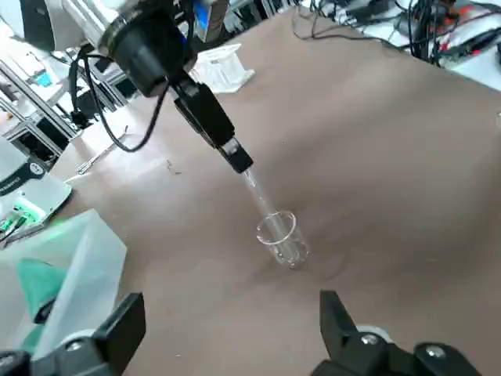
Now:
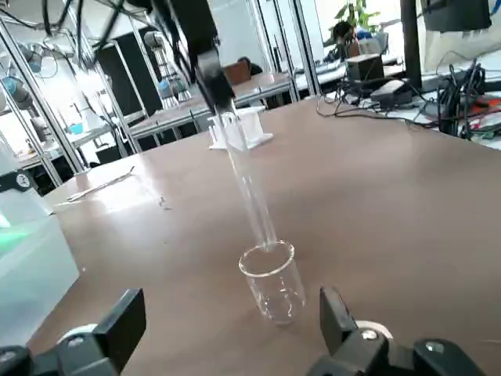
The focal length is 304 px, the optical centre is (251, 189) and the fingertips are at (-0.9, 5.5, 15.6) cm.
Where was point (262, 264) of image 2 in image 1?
[273, 233]
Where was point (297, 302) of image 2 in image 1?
[304, 251]
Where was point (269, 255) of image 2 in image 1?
[277, 222]
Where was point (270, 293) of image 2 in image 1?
[282, 245]
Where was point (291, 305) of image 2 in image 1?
[299, 253]
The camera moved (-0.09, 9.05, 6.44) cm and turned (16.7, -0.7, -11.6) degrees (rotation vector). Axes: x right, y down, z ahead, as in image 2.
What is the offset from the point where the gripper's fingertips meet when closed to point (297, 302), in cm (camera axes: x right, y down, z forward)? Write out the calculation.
In image 1: (304, 251)
Lens distortion: small
Corrected for the turn = (304, 251) rotated by (-16.7, 0.7, 11.6) degrees = (289, 363)
Shift in y = 363 - 302 = 61 px
Pixels from centre = 363 - 189 = 174 px
Depth = (focal length · move down - pixels from centre · move ahead) / shift = (304 · 9.05 - 174 · 6.44) / 61 = (2751.2 - 1120.56) / 61 = 1630.64 / 61 = 26.7 cm
Right of the camera = (x - centre x) · depth / focal length = (297 - 251) · 26.7 / 304 = 4.0 cm
Down from the camera = (y - centre y) · depth / focal length = (302 - 189) · 26.7 / 304 = 9.9 cm
Offset = (right, down, depth) - fingertips = (4.0, 9.9, 26.7) - (-0.9, 5.5, 15.6) = (4.9, 4.4, 11.1) cm
Between the fingers? no
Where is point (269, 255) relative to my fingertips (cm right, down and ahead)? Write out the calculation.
In image 1: (277, 222)
Lens distortion: small
Corrected for the turn = (277, 222) rotated by (-16.7, 0.7, 11.6) degrees = (266, 322)
Shift in y = 322 - 255 = 67 px
Pixels from centre = 322 - 189 = 133 px
Depth = (focal length · move down - pixels from centre · move ahead) / shift = (304 · 9.05 - 133 · 6.44) / 67 = (2751.2 - 856.52) / 67 = 1894.68 / 67 = 28.3 cm
Right of the camera = (x - centre x) · depth / focal length = (269 - 251) · 28.3 / 304 = 1.7 cm
Down from the camera = (y - centre y) · depth / focal length = (255 - 189) · 28.3 / 304 = 6.1 cm
Offset = (right, down, depth) - fingertips = (1.7, 6.1, 28.3) - (-0.9, 5.5, 15.6) = (2.6, 0.6, 12.7) cm
Between the fingers? no
